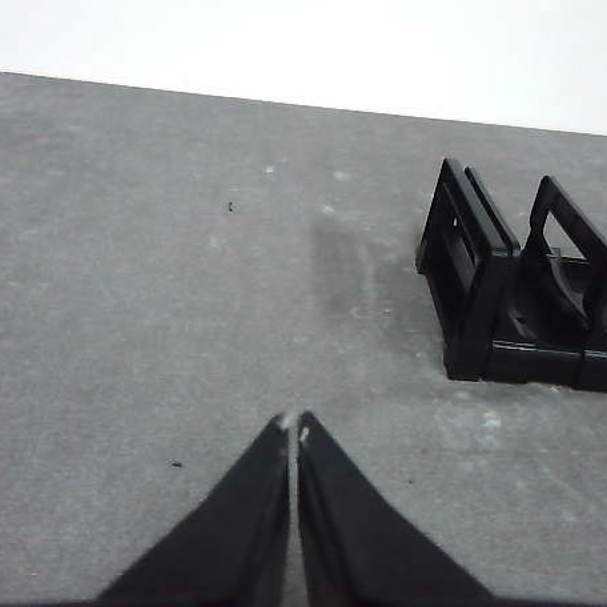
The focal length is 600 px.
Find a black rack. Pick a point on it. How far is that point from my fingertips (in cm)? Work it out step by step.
Where the fingertips would meet: at (298, 432), depth ≈ 12.3 cm
Black rack: at (595, 321), depth ≈ 31.7 cm
Forward = object depth - fingertip depth = 31.7 - 12.3 = 19.4 cm
Right of the fingertips ≈ 15.7 cm
Down from the fingertips ≈ -1.2 cm
Distance = √(forward² + right² + down²) = √(19.4² + 15.7² + (-1.2)²) = 25.0 cm
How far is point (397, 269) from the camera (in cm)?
41.1
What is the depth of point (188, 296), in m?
0.358
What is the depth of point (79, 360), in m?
0.303
